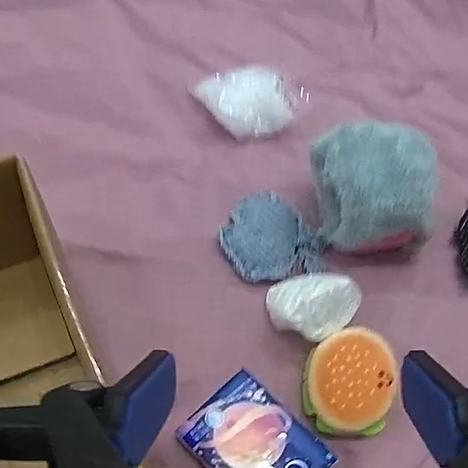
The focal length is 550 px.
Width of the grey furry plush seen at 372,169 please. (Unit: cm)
7.6cm.

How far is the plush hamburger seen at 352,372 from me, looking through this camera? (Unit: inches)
11.5in.

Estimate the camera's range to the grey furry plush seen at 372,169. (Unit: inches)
12.4in.

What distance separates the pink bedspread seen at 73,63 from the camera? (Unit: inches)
16.5in.

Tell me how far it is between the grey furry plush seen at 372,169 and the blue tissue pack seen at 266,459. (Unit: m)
0.172m.

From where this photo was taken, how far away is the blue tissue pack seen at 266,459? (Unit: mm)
270mm.

